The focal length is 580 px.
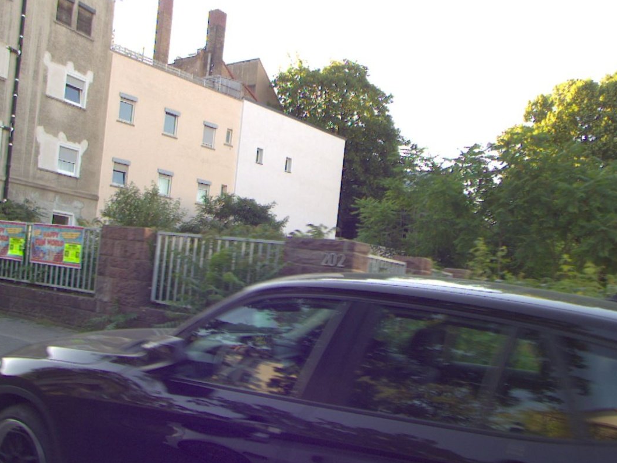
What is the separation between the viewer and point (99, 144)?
3248cm

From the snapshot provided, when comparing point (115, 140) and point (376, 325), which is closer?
point (376, 325)

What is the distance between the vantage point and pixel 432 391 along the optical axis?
3.33 meters

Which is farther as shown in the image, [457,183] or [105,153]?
[105,153]

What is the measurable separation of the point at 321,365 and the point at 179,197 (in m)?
34.1

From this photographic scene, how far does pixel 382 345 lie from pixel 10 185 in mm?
29704

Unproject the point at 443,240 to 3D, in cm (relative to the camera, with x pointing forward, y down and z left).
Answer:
(1931, 34, -439)

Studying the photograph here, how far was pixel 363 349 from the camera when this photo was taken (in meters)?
2.28

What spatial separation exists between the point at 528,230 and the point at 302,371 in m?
11.6

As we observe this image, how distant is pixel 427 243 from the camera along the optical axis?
2101 cm

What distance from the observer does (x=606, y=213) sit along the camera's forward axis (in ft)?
47.8

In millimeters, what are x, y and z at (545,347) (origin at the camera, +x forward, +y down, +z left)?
(1986, 381, -802)

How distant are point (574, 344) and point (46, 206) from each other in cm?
3145

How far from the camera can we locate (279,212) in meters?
43.2

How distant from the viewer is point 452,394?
11.1 ft

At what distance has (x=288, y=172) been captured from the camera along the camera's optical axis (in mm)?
43957

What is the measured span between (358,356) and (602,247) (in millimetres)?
12603

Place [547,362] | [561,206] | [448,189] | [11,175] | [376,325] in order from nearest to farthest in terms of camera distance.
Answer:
[547,362] → [376,325] → [561,206] → [448,189] → [11,175]

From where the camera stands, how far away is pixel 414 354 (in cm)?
307

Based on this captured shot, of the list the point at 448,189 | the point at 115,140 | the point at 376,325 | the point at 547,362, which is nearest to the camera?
the point at 547,362

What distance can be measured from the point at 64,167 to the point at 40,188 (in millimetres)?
2472

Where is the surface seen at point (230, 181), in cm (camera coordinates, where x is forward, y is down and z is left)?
(3969, -324, 543)
